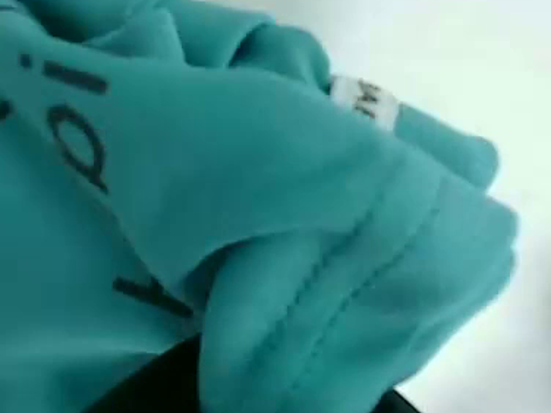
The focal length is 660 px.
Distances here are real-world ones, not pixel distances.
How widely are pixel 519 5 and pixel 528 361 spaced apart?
9.9cm

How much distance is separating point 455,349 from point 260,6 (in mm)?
108

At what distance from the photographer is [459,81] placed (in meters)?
0.16

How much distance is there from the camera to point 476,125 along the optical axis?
16.5 centimetres

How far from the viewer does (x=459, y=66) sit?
0.16 meters

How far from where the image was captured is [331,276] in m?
0.11

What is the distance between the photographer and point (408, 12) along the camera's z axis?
15.7cm

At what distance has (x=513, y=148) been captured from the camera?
167 mm

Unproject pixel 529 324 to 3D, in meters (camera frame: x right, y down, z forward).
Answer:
(0.072, 0.033, 0.184)

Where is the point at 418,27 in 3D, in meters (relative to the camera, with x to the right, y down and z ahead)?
(0.033, -0.042, 0.158)

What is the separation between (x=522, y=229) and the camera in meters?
0.17

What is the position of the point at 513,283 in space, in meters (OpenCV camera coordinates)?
(0.066, 0.021, 0.180)

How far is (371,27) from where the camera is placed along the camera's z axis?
0.16 metres

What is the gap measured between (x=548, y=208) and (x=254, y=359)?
4.01 inches

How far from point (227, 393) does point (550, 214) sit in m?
0.11

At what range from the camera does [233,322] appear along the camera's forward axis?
109mm
